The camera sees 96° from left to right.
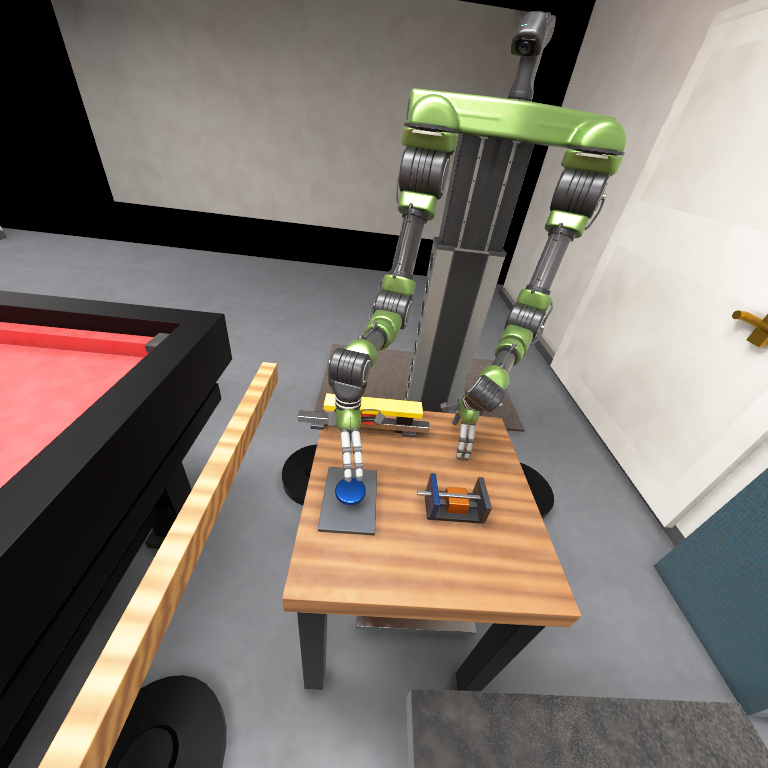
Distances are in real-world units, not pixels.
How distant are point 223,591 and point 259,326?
7.066 ft

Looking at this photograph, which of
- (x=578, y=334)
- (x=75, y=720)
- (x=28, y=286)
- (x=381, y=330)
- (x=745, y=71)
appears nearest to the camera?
(x=75, y=720)

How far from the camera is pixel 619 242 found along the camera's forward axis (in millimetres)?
2174

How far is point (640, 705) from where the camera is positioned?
0.85m

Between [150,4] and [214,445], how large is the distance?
255.44 inches

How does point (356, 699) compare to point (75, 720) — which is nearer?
point (75, 720)

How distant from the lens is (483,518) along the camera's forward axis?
81.0 cm

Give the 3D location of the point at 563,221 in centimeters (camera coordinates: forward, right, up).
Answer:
(96.2, 50.7, 45.9)

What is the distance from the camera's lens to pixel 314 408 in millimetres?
2173

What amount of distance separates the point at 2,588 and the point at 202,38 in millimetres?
6994

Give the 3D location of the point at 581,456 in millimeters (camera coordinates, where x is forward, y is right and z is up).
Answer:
(2088, 1209, -444)

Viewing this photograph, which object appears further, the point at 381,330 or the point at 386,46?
the point at 386,46

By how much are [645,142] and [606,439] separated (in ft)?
6.24

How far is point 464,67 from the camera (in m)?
4.93

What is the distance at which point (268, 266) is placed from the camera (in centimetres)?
418.3

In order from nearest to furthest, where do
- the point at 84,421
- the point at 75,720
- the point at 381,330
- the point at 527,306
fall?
the point at 75,720, the point at 84,421, the point at 381,330, the point at 527,306

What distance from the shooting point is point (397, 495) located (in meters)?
0.87

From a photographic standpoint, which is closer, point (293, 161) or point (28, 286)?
point (28, 286)

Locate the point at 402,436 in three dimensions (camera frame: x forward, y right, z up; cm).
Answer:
(104.7, 5.7, -16.1)

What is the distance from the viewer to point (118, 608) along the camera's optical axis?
1.21m

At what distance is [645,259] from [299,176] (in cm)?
553.4

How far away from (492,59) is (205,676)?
7.06 meters

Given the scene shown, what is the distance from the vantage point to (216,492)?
2.036 feet
